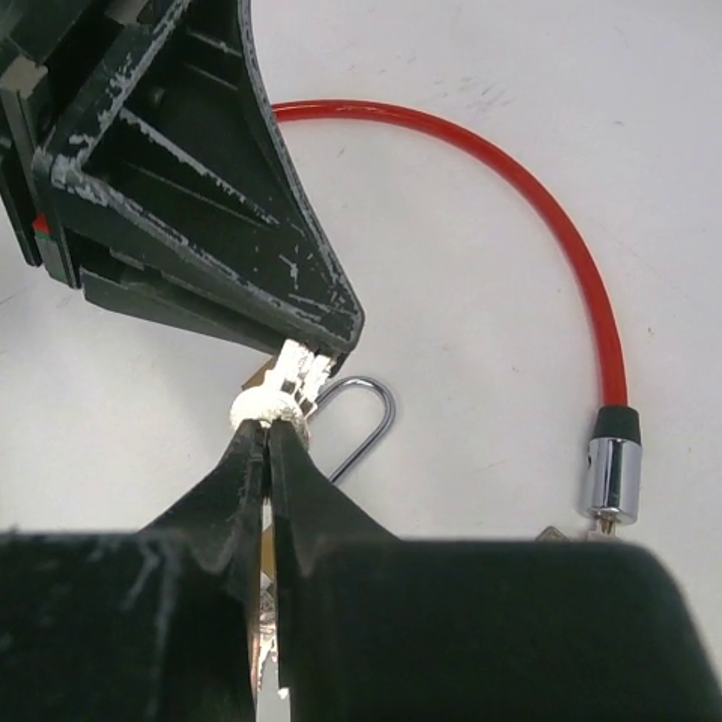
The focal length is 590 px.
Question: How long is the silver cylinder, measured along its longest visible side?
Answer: 42 mm

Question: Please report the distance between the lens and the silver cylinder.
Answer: 291 mm

